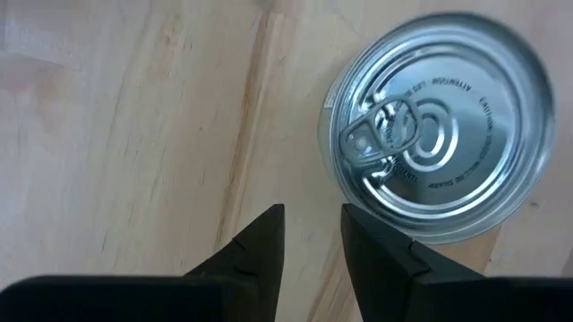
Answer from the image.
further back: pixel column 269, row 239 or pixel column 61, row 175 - pixel column 61, row 175
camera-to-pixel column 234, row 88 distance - 5.2 in
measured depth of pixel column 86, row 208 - 5.4 in
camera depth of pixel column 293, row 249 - 5.8 in
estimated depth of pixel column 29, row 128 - 5.1 in
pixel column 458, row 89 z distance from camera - 4.3 in
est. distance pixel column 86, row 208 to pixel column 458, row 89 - 6.7 in
